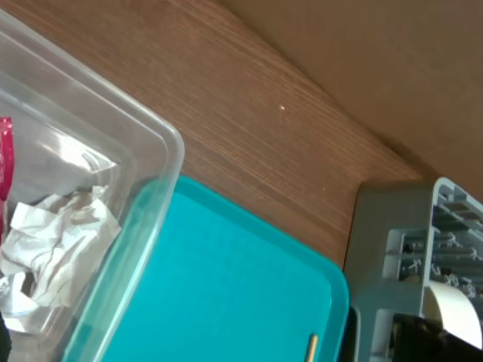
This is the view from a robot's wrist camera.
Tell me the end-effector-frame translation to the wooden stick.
The move that takes the tool tip to the wooden stick, in its own frame, is 5.1 inches to the right, 11.5 inches down and 10.9 inches forward.

